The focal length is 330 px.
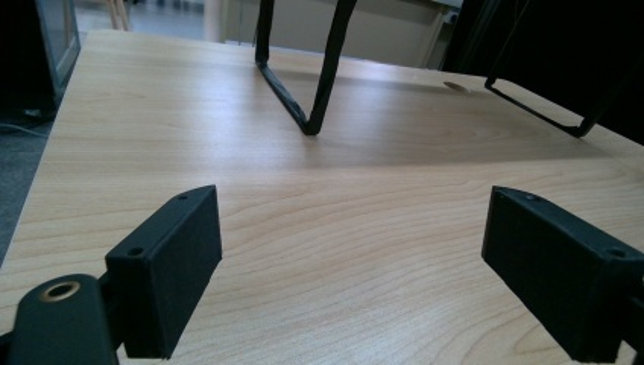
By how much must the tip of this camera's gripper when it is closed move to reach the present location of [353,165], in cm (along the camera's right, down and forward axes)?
(1.9, -2.4, 19.3)

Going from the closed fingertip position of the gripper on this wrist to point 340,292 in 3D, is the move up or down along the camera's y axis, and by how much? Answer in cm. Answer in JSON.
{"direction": "down", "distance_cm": 5.5}

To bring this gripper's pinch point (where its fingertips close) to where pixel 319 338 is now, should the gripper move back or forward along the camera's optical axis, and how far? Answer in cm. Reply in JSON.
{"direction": "forward", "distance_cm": 5.0}

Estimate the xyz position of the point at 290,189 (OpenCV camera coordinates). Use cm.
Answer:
(-2.4, 0.5, 25.7)

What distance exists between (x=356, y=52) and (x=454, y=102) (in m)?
1.43

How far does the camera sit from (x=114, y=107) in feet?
0.97

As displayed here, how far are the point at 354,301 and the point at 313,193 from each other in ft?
0.32

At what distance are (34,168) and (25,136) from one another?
0.21 metres

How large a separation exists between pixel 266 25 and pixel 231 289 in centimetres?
37.0

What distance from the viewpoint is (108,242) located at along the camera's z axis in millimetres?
182

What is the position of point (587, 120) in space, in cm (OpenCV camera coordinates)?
(41.5, -9.7, 51.2)

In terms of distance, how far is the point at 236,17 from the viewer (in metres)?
1.53

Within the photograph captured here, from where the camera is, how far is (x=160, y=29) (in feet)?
8.61

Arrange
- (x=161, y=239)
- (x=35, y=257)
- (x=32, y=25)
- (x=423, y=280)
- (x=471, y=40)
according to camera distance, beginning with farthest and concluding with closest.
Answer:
(x=471, y=40) > (x=32, y=25) > (x=423, y=280) > (x=35, y=257) > (x=161, y=239)

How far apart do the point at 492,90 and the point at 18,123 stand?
5.110 ft

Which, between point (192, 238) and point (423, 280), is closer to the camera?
point (192, 238)

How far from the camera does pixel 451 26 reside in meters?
1.91

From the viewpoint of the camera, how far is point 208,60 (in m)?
0.45

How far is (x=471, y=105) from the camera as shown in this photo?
0.55 metres

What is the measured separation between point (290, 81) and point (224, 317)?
352mm

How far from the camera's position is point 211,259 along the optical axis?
0.09 m

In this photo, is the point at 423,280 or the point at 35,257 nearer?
the point at 35,257

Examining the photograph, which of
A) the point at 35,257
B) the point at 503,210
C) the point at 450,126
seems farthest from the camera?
the point at 450,126

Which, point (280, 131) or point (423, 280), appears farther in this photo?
point (280, 131)

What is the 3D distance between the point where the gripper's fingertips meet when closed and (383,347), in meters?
0.10

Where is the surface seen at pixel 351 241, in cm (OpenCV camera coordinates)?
(2.0, 3.9, 22.5)

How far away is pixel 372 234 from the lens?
9.25 inches
